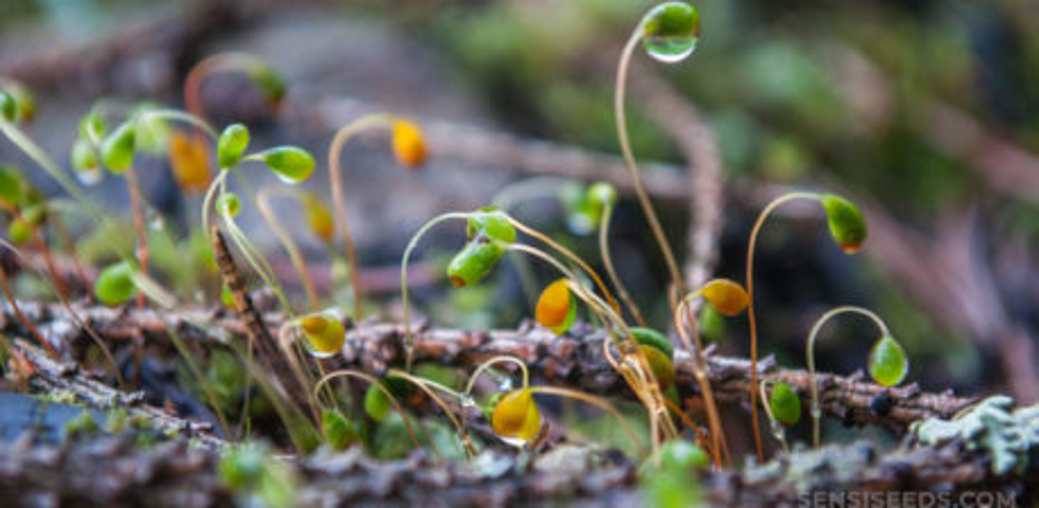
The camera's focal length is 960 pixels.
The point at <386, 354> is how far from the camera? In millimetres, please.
50 mm
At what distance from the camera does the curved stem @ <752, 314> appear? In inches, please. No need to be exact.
2 in
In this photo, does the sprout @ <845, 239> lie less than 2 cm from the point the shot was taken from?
No
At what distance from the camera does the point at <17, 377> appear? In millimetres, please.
44 mm
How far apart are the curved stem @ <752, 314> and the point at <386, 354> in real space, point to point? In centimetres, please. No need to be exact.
2 cm
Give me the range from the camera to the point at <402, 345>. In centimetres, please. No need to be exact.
5 cm
